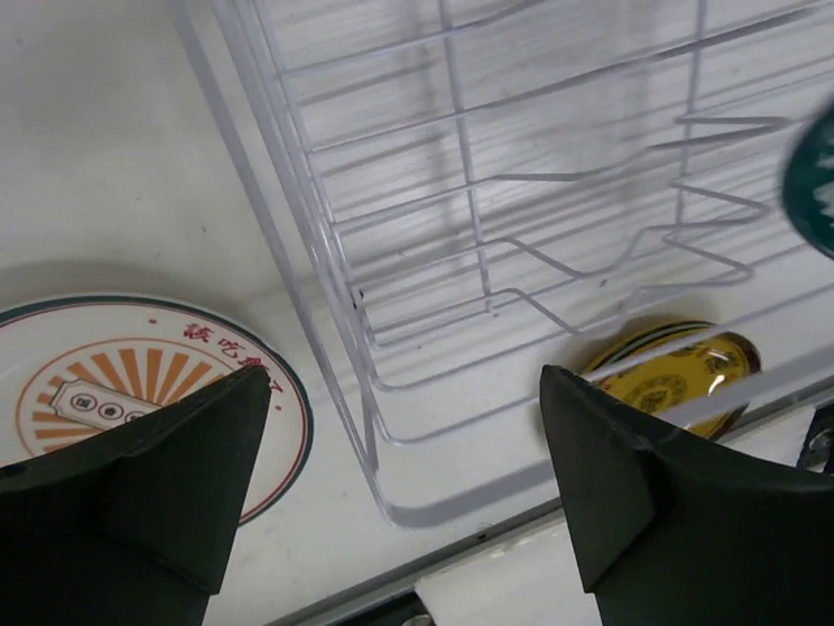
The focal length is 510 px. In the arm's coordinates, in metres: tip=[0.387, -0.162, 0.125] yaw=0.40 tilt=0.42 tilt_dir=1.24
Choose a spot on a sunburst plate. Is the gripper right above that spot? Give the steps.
Sunburst plate: at (117, 391)
Going straight down, the gripper lands at: (339, 229)
Gap right in the picture: about -0.116 m
Gap up in the picture: about -0.066 m
Picture right, in the arm's axes = (cos(yaw), sin(yaw)) = (cos(0.40), sin(0.40)) = (0.921, 0.389)
Picture up, in the arm's axes = (-sin(yaw), cos(yaw)) = (-0.389, 0.921)
Move = gap right * picture right + gap up * picture up = -0.116 * (0.921, 0.389) + (-0.066) * (-0.389, 0.921) = (-0.081, -0.106) m
Goal = tip + move = (0.387, -0.162) + (-0.081, -0.106) = (0.306, -0.268) m
Length of the move = sqrt((-0.081)^2 + (-0.106)^2) = 0.133 m
Lined up (within 0.02 m)? 0.133 >= 0.02, so no
